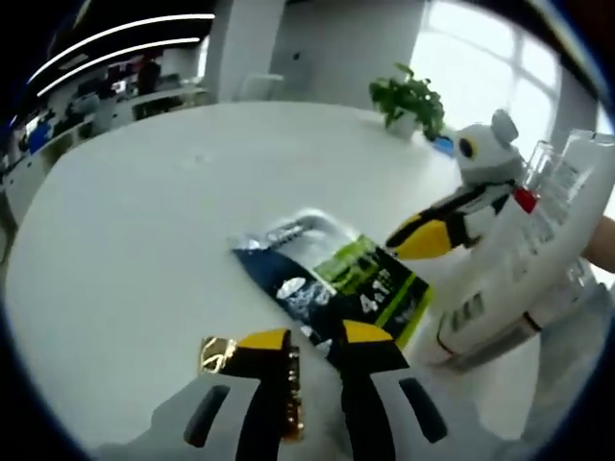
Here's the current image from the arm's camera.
The spot at pixel (203, 146) appears at a camera distance of 32.1 centimeters.
The camera is separated from the sachet near (336, 274) by 16.3 centimeters.
From where the picture was taken, the spot at pixel (237, 243) is about 17.0 centimeters away.
In the real scene, the spot at pixel (171, 303) and the sachet near (336, 274) are separated by 13.2 centimeters, point to point.
In this image, the depth of the spot at pixel (168, 178) is roughly 22.8 centimeters.
